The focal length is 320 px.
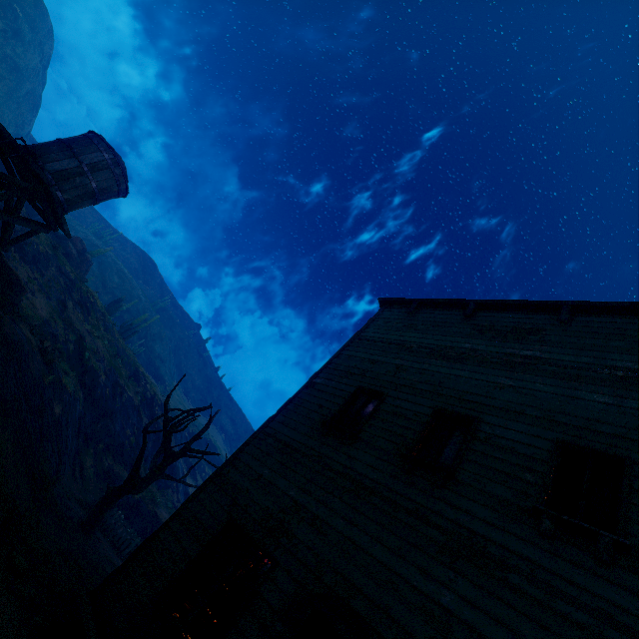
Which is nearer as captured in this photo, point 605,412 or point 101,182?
point 605,412

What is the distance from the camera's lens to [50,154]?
38.1 ft

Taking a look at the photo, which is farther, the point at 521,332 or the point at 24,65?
the point at 24,65

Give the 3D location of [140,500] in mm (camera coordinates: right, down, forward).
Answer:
(-11631, 11760, 20734)

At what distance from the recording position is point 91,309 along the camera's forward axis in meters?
26.6

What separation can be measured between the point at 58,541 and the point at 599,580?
12.8 m

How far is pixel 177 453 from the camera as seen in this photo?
1384 cm

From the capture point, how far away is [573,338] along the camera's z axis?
268 inches

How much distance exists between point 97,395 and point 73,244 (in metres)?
19.1

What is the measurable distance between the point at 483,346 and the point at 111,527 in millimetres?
17110

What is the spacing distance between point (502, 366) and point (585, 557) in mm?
3626

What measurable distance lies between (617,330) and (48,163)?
1766 cm

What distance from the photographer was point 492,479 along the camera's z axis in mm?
4887

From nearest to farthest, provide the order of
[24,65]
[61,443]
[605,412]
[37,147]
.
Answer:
[605,412] < [37,147] < [61,443] < [24,65]

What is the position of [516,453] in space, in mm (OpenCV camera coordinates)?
(3161, 2152, 5121)

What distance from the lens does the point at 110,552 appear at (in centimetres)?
1294

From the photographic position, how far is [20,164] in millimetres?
11000

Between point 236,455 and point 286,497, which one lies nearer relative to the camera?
point 286,497

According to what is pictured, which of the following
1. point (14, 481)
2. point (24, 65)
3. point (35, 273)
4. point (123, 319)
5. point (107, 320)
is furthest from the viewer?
point (24, 65)

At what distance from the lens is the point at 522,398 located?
5949mm

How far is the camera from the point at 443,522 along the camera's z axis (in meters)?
4.62

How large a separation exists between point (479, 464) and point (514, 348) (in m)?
3.17

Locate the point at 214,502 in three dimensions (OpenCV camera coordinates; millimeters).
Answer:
(-2109, 3669, 6398)
